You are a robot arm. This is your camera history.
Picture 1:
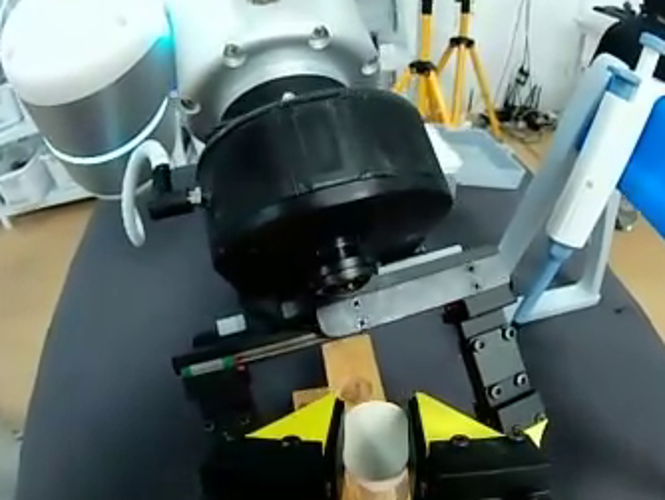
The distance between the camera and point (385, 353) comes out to 386 millimetres.
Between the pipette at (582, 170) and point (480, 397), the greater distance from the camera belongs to the pipette at (582, 170).
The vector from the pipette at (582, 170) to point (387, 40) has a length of 2093 millimetres.
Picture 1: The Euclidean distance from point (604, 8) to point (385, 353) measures 2353 millimetres.
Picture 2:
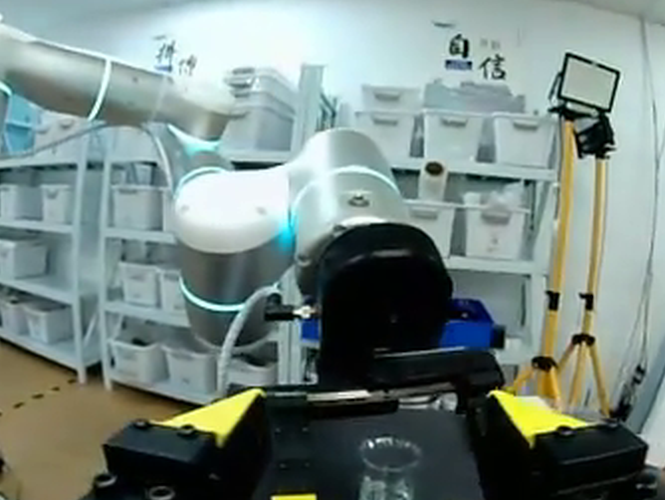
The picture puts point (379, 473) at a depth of 368 millimetres.
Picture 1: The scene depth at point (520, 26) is 2088 millimetres.
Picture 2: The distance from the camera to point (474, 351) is 224 millimetres.
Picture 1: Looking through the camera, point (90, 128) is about 210 millimetres away.
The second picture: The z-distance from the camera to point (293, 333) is 1912 millimetres.
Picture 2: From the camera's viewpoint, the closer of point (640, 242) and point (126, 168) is point (640, 242).
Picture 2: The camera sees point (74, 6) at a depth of 2455 millimetres.
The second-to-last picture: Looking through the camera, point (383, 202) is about 93 millimetres away.
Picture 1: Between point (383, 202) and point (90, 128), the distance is 203 millimetres.
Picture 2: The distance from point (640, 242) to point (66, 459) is 3224 millimetres.
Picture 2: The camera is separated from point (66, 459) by 1420 millimetres.
